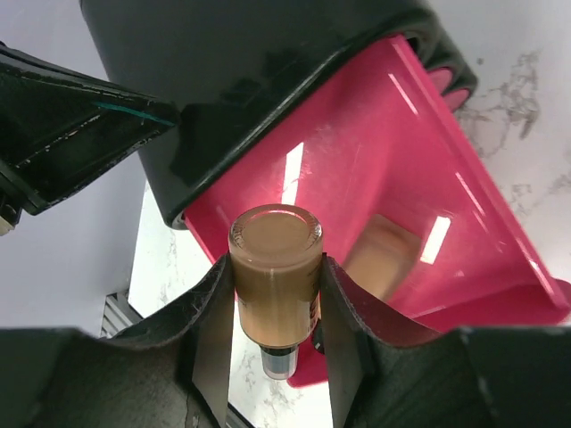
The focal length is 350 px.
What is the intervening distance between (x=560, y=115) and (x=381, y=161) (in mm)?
153

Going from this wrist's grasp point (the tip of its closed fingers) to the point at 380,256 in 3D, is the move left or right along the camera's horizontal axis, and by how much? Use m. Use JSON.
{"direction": "right", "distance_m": 0.053}

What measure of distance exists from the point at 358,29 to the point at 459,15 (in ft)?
0.622

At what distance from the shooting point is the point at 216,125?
0.187 metres

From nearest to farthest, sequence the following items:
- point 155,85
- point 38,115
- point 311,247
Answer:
point 311,247 → point 38,115 → point 155,85

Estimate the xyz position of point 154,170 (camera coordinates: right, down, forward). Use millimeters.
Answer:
(-82, -28, 222)

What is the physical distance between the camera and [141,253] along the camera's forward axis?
57.5 centimetres

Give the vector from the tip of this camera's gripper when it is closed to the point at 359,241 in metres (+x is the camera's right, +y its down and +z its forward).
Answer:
(0.044, -0.006, 0.044)

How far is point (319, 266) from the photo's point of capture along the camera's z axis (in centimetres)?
13.3

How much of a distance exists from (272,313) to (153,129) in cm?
11.9

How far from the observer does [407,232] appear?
197mm

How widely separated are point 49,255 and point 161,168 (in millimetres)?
451

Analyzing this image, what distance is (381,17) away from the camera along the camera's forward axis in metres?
0.137

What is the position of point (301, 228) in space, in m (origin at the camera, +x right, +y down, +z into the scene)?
(0.007, 0.005, 0.133)

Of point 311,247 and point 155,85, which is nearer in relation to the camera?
point 311,247

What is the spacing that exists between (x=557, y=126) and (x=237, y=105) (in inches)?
8.90

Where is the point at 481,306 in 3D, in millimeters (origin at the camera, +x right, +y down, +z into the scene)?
(104, 48, 182)

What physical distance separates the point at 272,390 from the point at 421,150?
364 mm

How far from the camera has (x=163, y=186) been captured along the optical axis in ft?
0.712

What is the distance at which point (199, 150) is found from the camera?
0.642ft

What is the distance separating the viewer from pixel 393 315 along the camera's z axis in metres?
0.086

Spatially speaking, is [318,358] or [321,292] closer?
[321,292]

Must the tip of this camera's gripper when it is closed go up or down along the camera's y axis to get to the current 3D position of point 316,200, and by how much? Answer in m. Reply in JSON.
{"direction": "up", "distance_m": 0.030}

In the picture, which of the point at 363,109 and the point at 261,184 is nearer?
the point at 363,109

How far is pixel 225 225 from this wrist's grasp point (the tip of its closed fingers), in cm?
11.3

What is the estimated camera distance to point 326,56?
0.145m

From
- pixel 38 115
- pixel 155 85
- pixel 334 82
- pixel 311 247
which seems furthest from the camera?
pixel 155 85
